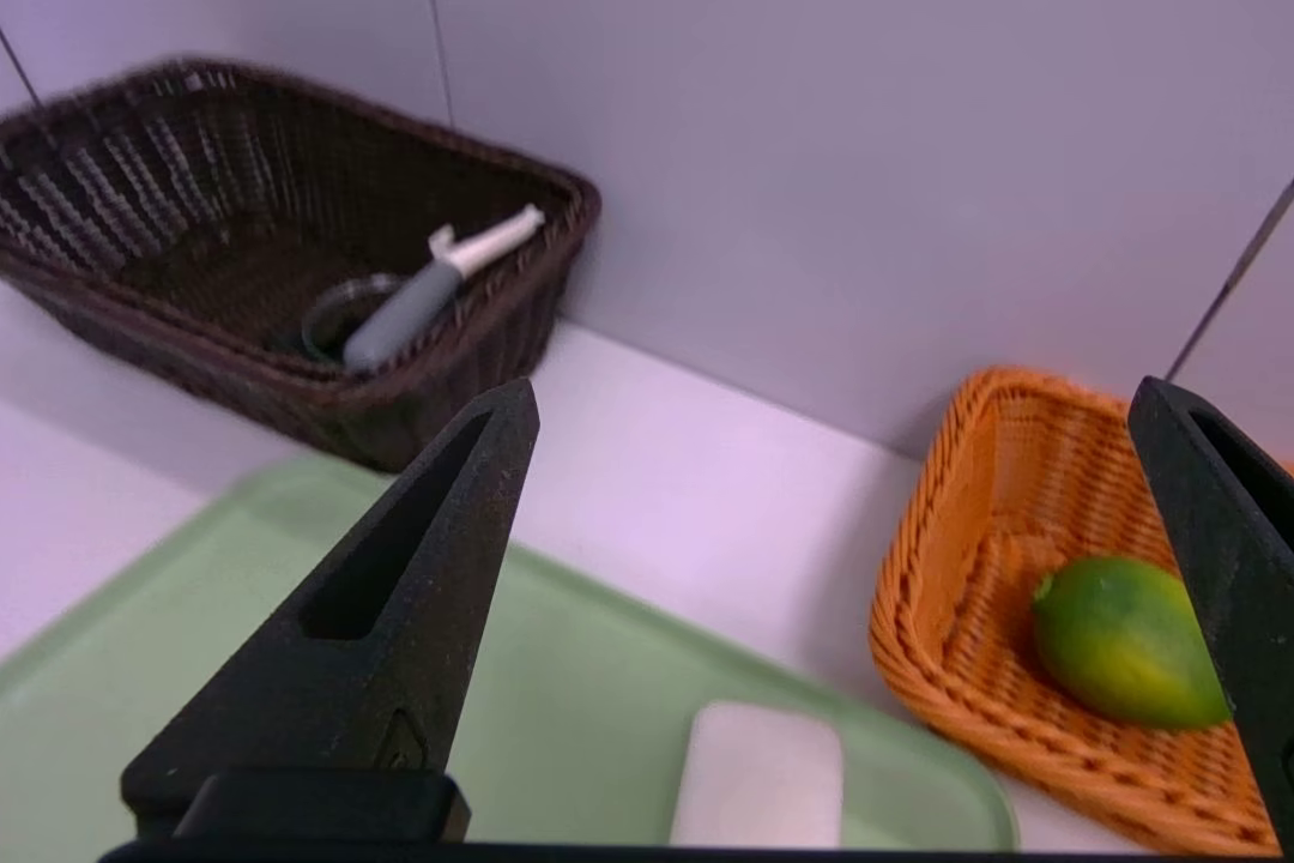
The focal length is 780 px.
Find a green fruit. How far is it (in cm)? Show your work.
Pixel: (1122, 641)
Edge pixels: (1087, 556), (1151, 729)
Size in the image = √((1151 - 1087)² + (729 - 556)²) = 184 px
Physical size ≈ 7.1 cm
Distance from the camera = focal length · physical size / size in the image = 780 · 7.1 / 184 = 30.1 cm
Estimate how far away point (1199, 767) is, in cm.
32.9
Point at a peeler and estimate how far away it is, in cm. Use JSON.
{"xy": [429, 293], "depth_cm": 37.6}
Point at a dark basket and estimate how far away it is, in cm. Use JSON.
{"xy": [134, 144], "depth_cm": 44.6}
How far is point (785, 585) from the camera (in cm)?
38.5
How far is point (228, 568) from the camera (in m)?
0.348
